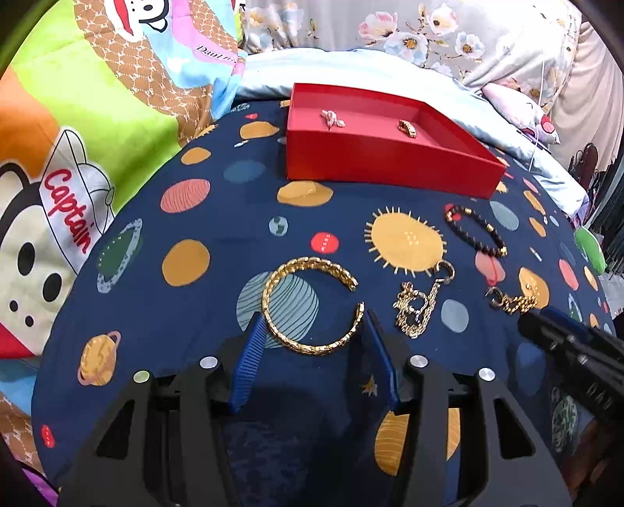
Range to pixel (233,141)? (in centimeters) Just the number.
26.3
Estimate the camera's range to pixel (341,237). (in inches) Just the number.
6.7
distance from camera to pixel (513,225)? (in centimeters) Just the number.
20.7
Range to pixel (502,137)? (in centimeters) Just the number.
39.4
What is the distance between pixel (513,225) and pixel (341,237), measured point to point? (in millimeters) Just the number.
219
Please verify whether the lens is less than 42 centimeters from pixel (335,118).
Yes.
